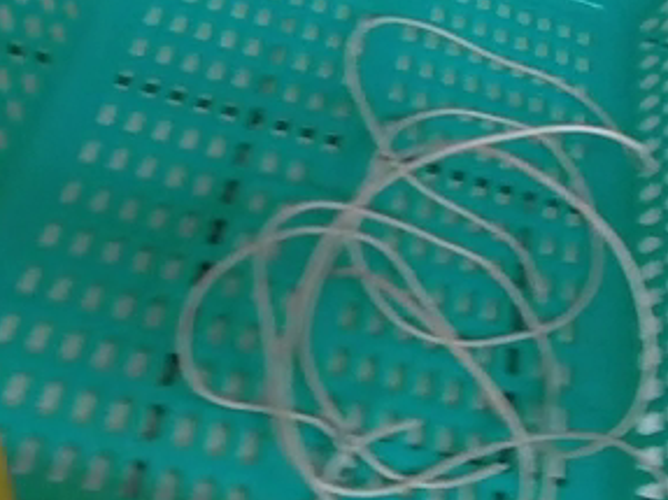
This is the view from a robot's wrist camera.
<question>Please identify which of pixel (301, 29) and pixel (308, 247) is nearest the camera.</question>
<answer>pixel (308, 247)</answer>
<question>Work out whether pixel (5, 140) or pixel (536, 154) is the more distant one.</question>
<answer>pixel (536, 154)</answer>
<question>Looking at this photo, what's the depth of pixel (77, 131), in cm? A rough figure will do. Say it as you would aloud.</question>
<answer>twenty-nine centimetres</answer>
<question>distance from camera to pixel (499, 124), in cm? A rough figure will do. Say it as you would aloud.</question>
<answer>thirty-three centimetres</answer>
